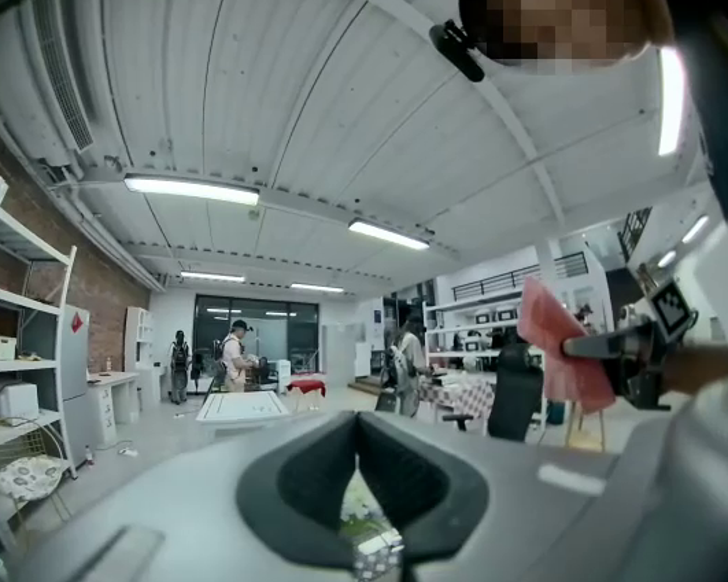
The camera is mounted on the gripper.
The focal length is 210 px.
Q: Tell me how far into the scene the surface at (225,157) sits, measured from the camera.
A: 152.0 cm.
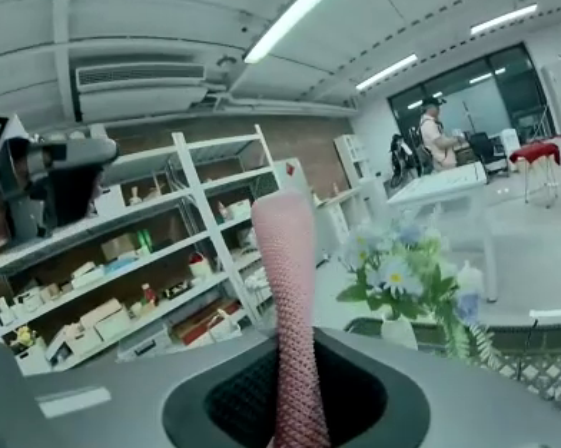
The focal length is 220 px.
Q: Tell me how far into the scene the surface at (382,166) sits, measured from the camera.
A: 504.8 cm.
